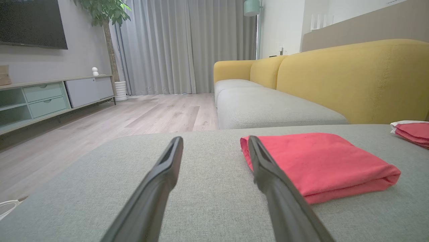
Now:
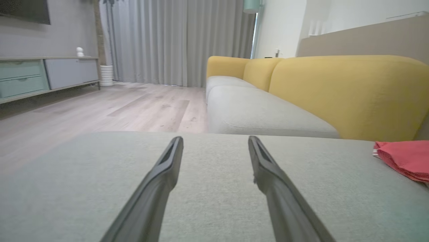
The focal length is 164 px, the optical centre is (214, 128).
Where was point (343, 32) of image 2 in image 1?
[344, 23]
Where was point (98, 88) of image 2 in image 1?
[114, 103]
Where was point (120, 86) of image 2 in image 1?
[134, 100]
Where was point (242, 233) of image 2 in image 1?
[253, 197]
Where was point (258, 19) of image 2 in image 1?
[259, 21]
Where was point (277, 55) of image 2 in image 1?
[281, 53]
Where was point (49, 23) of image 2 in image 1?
[66, 47]
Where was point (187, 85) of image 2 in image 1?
[196, 92]
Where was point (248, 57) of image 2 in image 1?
[253, 58]
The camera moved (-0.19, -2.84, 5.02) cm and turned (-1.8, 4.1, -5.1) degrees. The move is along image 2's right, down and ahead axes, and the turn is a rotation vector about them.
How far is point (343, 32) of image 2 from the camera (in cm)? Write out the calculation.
Same point in image 1: (344, 23)
Lens distortion: too large to triangulate
Depth by eye: about 115.2 cm
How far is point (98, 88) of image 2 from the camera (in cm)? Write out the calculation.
Same point in image 1: (114, 103)
Lens distortion: small
Without the rotation = (114, 103) rotated by (1.8, -4.1, 5.1) degrees = (99, 87)
Disparity in x = 99 - 98 = 1 px, too small to triangulate
Depth by eye: about 255.7 cm
